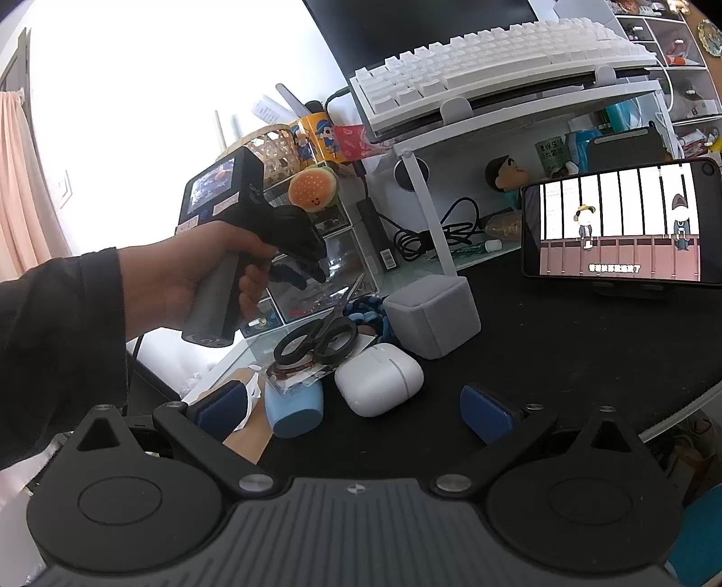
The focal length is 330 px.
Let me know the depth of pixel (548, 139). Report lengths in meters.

The depth is 0.440 m.

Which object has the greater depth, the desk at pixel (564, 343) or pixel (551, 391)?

The desk at pixel (564, 343), by depth.

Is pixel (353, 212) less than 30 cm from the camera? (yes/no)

No.

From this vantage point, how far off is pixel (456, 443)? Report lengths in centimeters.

It's about 14.0 cm away.

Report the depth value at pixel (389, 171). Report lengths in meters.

Somewhere near 0.523 m.

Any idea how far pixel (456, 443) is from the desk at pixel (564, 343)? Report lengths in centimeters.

Roughly 8.8 cm in a straight line.

